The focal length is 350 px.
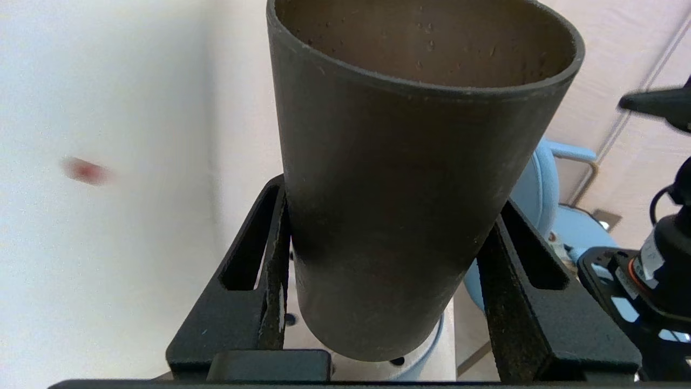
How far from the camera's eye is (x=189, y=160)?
0.453 feet

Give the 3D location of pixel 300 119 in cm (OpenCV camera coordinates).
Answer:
(-1.0, -1.7, 7.7)

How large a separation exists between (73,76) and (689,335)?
51.4 centimetres

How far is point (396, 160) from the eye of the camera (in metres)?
0.071

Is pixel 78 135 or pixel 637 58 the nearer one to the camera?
pixel 78 135

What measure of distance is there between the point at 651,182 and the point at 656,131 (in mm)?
172

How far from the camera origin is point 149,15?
0.107 m

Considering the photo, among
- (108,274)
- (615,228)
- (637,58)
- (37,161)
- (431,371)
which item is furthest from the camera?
(615,228)

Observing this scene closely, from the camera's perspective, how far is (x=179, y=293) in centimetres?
17.0

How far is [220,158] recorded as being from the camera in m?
0.150

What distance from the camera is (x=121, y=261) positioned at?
0.472ft

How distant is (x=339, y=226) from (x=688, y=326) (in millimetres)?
434

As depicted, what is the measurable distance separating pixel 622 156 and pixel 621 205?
0.179m

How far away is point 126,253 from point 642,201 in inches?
57.45

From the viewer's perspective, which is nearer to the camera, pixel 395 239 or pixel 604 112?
pixel 395 239

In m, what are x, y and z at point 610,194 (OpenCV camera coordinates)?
(0.868, -0.006, 1.140)

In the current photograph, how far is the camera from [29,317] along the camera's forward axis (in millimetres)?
150

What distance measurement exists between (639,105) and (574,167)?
3.105 feet

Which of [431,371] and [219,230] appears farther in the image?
[431,371]

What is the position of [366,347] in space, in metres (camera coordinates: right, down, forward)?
(0.007, 0.056, 0.130)

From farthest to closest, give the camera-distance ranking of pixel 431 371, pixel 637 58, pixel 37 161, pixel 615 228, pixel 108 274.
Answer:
pixel 615 228, pixel 637 58, pixel 431 371, pixel 108 274, pixel 37 161

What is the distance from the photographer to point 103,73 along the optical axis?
0.350ft

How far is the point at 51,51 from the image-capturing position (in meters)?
0.098
